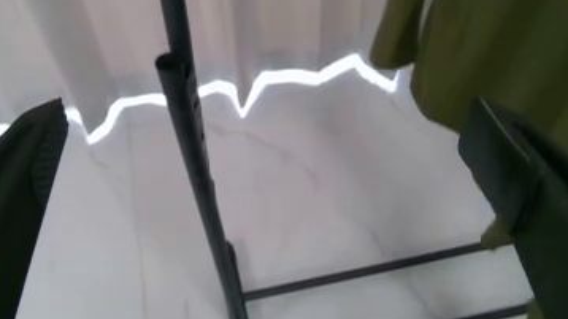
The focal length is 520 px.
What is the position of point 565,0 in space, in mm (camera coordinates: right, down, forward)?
(259, -148, 501)

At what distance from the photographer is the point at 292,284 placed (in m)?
1.105

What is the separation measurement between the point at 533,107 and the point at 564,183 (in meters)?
0.474

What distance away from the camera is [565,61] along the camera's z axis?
54.0 cm

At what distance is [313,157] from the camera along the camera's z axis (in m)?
1.302

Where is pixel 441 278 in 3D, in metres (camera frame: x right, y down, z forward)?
(0.321, 0.245, 1.123)

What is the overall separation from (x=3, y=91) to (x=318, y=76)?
2.724 feet

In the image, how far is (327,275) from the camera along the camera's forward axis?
1.124 metres

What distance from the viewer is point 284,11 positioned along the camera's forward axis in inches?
50.66

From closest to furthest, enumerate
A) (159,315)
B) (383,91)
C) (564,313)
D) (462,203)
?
(564,313), (159,315), (462,203), (383,91)

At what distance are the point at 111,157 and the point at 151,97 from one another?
209 mm

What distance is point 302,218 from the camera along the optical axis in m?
1.205

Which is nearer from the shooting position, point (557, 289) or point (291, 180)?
point (557, 289)

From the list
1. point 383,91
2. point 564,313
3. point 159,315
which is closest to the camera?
point 564,313

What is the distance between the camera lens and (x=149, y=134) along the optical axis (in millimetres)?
1340

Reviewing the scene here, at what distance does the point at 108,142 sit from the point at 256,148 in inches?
15.38

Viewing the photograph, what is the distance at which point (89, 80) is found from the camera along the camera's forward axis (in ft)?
4.125

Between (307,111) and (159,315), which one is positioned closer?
(159,315)

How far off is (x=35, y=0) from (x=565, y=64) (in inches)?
38.33

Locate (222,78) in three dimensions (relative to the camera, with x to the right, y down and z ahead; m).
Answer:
(-0.170, -0.222, 1.403)

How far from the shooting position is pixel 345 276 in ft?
3.673

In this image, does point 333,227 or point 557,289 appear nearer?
point 557,289

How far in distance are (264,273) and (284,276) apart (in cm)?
4.4
